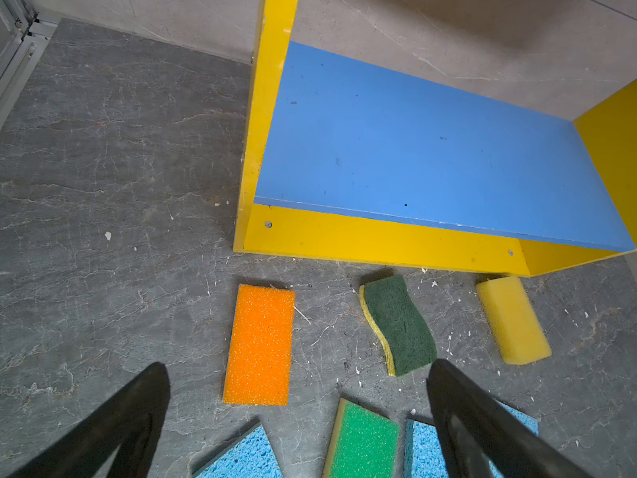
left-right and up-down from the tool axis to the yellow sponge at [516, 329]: right: 31.5 centimetres and down: 21.0 centimetres
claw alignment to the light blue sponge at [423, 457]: right: 14.1 centimetres and down: 26.5 centimetres
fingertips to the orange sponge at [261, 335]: 22.0 centimetres
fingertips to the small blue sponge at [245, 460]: 24.0 centimetres
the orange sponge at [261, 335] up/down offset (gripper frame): down: 14.9 centimetres
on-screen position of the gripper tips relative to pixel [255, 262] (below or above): below
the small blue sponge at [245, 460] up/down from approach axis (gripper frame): down: 22.2 centimetres
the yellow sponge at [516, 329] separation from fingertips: 43.9 centimetres
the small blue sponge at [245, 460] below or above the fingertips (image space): below
